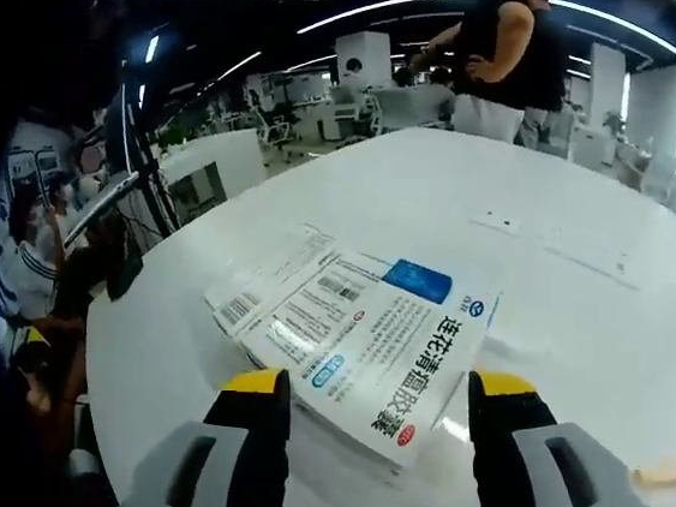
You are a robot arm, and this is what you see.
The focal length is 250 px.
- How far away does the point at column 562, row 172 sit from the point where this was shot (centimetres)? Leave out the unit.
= 47.7
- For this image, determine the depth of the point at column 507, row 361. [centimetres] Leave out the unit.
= 16.4
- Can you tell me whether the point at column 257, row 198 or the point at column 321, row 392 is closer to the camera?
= point at column 321, row 392
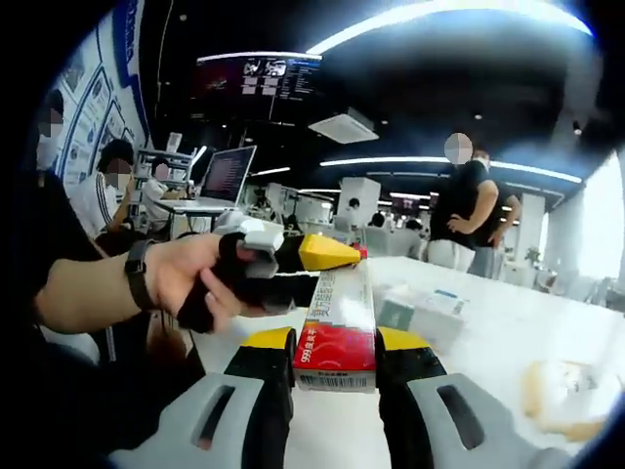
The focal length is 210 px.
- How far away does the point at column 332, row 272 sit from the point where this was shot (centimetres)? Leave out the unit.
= 16.7
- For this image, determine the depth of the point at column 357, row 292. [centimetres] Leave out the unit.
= 14.1
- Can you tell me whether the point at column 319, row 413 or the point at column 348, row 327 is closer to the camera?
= point at column 348, row 327
